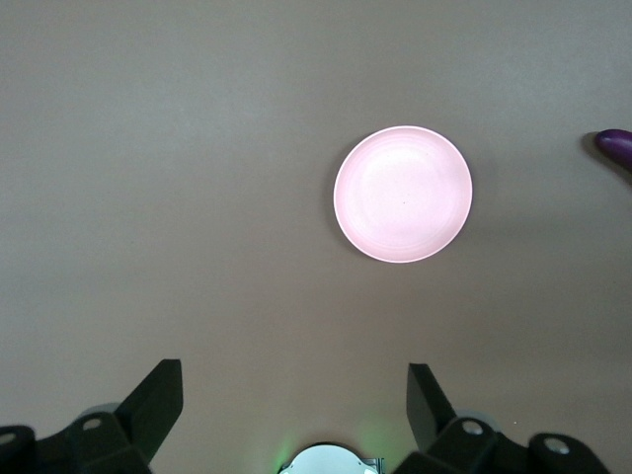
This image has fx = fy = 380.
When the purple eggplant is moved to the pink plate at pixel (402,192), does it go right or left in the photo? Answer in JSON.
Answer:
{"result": "left"}
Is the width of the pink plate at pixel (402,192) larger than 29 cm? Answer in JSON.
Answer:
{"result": false}
